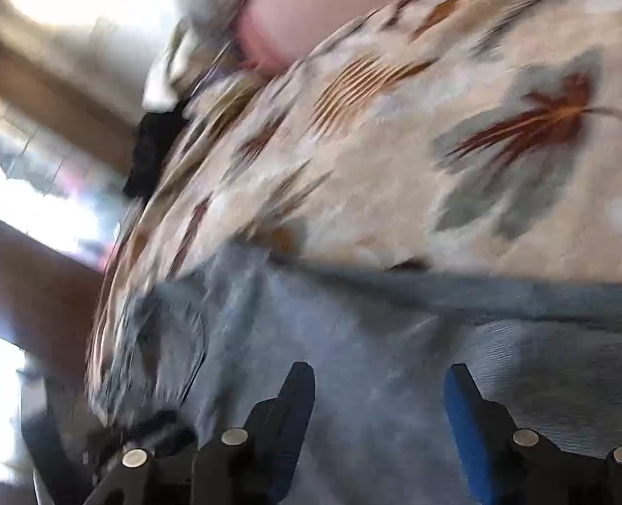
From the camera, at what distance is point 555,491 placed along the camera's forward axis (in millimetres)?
45

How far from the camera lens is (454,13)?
297 millimetres

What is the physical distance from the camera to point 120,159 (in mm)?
1262

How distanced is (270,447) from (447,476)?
9.0 cm

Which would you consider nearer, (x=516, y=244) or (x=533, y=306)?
(x=533, y=306)

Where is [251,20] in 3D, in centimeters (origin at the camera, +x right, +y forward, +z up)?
(-13.9, 57.9, 46.1)

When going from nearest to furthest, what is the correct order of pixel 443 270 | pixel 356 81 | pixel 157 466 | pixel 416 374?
1. pixel 157 466
2. pixel 416 374
3. pixel 443 270
4. pixel 356 81

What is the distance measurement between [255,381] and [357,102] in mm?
279

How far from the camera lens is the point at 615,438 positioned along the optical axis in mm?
69

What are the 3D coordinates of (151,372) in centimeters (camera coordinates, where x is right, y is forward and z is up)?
(-17.5, 33.1, -12.2)

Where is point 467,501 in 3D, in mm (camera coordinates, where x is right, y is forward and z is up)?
(57, 101, -98)

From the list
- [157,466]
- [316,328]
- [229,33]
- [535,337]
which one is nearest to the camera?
[157,466]

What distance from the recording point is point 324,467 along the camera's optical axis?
0.533 ft

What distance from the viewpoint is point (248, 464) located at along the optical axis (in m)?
0.07

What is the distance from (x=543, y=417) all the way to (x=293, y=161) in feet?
1.09

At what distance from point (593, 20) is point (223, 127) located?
63.3cm

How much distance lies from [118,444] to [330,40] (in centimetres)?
64.5

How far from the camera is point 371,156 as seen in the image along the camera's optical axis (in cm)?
27.7

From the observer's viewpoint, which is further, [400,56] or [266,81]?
[266,81]

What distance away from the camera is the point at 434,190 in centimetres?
21.3

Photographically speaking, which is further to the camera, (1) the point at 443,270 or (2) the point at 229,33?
(2) the point at 229,33

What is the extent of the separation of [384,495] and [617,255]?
15.7cm

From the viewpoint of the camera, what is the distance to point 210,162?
0.61 meters
